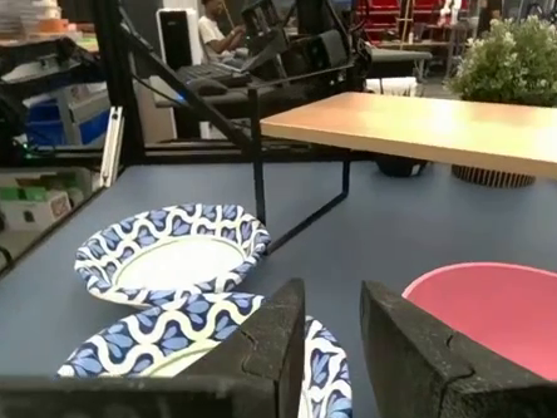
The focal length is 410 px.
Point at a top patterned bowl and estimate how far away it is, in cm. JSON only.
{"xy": [178, 251], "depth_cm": 44.2}
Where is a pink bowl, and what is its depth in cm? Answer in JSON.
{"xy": [548, 320], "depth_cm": 26.1}
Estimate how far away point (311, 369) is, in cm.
25.6
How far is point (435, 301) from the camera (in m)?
0.268
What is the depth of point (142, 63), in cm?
69.0
